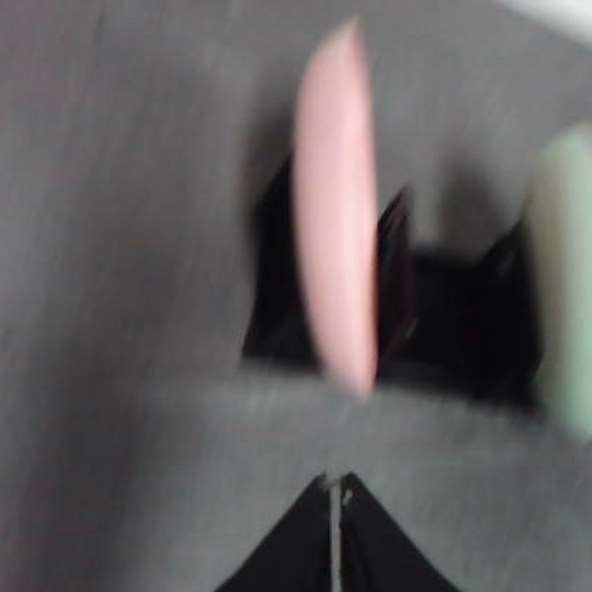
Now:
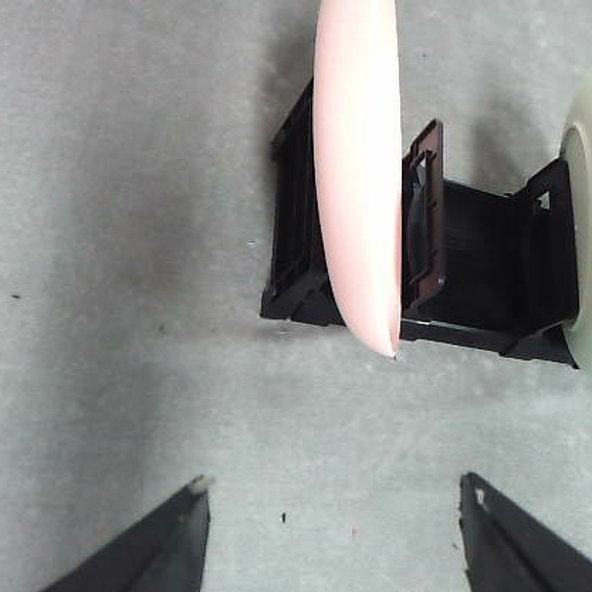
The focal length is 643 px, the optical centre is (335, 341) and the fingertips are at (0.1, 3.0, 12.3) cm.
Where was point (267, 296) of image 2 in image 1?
[249, 339]
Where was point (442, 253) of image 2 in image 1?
[414, 302]
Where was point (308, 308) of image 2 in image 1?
[288, 350]
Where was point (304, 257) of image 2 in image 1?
[284, 305]
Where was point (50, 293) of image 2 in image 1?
[41, 335]
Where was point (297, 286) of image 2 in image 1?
[278, 330]
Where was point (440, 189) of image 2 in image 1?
[412, 248]
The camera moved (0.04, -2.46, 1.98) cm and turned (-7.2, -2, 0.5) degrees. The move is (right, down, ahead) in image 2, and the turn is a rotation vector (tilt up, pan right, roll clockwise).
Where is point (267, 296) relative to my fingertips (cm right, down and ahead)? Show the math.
Same point in image 1: (249, 339)
Lens distortion: small
Corrected for the turn = (249, 339) rotated by (7.2, 2, -0.5) degrees = (271, 259)
Parallax in y = 259 − 296 = -37 px
Pixels from centre = 259 − 341 = -82 px
Depth = (focal length × move down − pixels from centre × move ahead) / parallax = (643 × (-2.46) − (-82) × 1.98) / (-37) = (-1581.78 − (-162.36)) / (-37) = -1419.42 / (-37) = 38.4 cm
Right of the camera = (x − centre x) × depth / focal length = (267 − 335) × 38.4 / 643 = -4.1 cm
Down from the camera = (y − centre y) × depth / focal length = (296 − 341) × 38.4 / 643 = -2.7 cm
Offset = (right, down, depth) − fingertips = (-4.1, -2.7, 38.4) − (0.1, 3.0, 12.3) = (-4.2, -5.7, 26.1) cm
Is that point where the fingertips would close? no
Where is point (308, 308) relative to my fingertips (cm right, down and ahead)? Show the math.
Same point in image 1: (288, 350)
Lens distortion: small
Corrected for the turn = (288, 350) rotated by (7.2, 2, -0.5) degrees = (310, 269)
Parallax in y = 269 − 308 = -39 px
Pixels from centre = 269 − 341 = -72 px
Depth = (focal length × move down − pixels from centre × move ahead) / parallax = (643 × (-2.46) − (-72) × 1.98) / (-39) = (-1581.78 − (-142.56)) / (-39) = -1439.22 / (-39) = 36.9 cm
Right of the camera = (x − centre x) × depth / focal length = (308 − 335) × 36.9 / 643 = -1.5 cm
Down from the camera = (y − centre y) × depth / focal length = (308 − 341) × 36.9 / 643 = -1.9 cm
Offset = (right, down, depth) − fingertips = (-1.5, -1.9, 36.9) − (0.1, 3.0, 12.3) = (-1.6, -4.9, 24.6) cm
Is that point where the fingertips would close? no
